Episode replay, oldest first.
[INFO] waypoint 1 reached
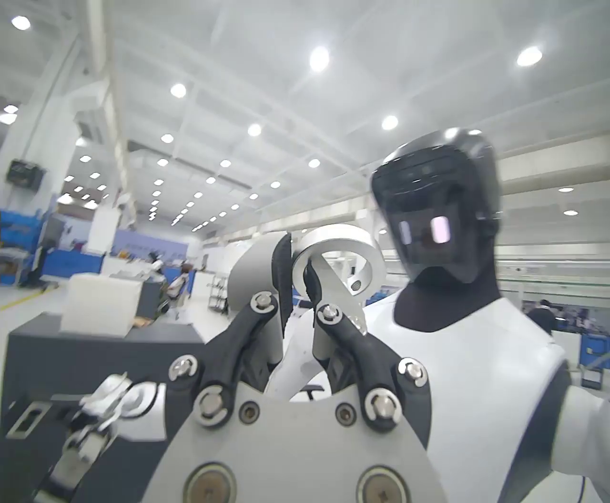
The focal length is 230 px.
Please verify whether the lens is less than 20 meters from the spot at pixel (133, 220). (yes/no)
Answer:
yes
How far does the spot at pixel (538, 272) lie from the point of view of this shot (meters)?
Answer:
around 4.94 meters
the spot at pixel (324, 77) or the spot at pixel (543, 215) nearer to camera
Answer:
the spot at pixel (324, 77)
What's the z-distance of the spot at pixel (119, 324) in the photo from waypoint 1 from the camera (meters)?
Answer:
around 1.00 meters
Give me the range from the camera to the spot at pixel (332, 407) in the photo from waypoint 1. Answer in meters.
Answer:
around 0.06 meters
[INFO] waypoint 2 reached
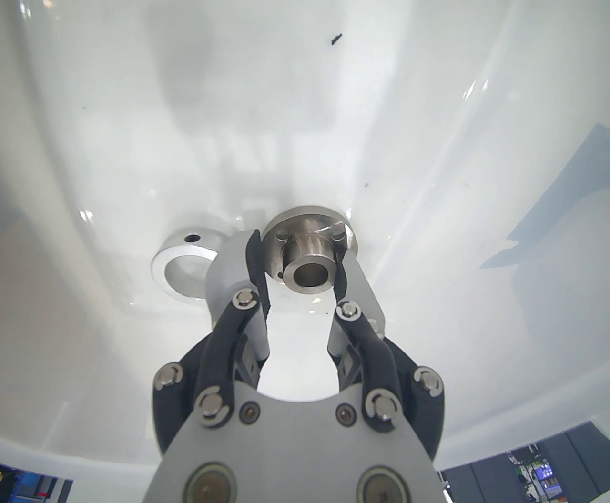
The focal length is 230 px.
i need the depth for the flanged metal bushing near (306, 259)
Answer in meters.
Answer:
around 0.12 meters
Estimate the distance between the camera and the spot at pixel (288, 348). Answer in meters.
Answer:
around 0.21 meters
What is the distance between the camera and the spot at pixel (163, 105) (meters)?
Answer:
around 0.09 meters
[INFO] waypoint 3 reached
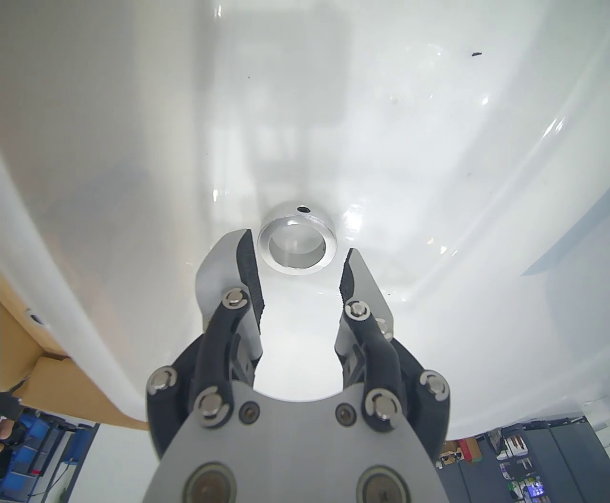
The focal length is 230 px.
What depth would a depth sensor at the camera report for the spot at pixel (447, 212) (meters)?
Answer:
around 0.14 meters
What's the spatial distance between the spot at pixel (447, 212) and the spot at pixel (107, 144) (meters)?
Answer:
around 0.19 meters
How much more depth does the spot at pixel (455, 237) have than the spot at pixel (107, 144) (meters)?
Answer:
around 0.06 meters
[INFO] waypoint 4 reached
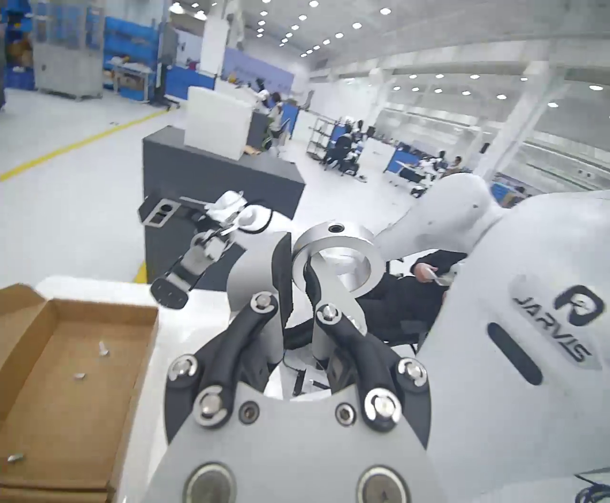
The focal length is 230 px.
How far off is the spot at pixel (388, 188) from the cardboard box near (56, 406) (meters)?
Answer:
around 6.49 meters
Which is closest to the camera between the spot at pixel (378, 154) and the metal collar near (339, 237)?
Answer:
the metal collar near (339, 237)
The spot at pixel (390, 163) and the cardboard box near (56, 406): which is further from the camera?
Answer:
the spot at pixel (390, 163)
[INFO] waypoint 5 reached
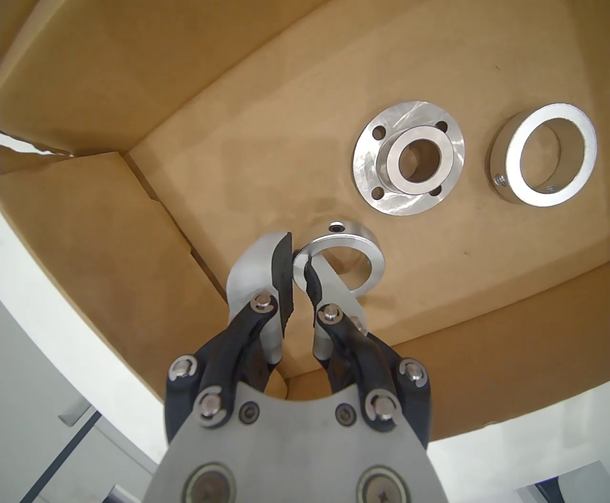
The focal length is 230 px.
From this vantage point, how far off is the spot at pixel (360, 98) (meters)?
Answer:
around 0.11 meters
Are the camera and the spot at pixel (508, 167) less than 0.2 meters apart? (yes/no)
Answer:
yes
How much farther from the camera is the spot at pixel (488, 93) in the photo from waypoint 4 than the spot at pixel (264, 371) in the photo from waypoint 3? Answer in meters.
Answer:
4.79 meters
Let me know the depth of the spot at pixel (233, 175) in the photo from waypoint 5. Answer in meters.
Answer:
around 0.13 meters
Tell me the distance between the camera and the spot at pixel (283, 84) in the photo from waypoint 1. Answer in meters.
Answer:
around 3.59 meters
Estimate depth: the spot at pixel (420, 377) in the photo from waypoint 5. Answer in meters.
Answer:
around 0.07 meters
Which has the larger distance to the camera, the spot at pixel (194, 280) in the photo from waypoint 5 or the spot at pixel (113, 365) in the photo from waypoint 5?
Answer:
the spot at pixel (113, 365) in the photo from waypoint 5
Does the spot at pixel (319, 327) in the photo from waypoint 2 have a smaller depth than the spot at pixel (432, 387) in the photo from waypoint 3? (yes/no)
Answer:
no
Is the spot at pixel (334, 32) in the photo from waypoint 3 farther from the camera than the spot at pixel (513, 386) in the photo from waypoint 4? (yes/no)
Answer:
no
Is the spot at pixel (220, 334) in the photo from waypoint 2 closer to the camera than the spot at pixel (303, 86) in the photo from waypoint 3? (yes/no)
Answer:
yes
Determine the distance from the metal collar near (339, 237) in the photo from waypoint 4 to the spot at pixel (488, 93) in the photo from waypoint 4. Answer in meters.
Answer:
around 7.81 meters
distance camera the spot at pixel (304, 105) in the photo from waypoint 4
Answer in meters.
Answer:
around 6.47 meters
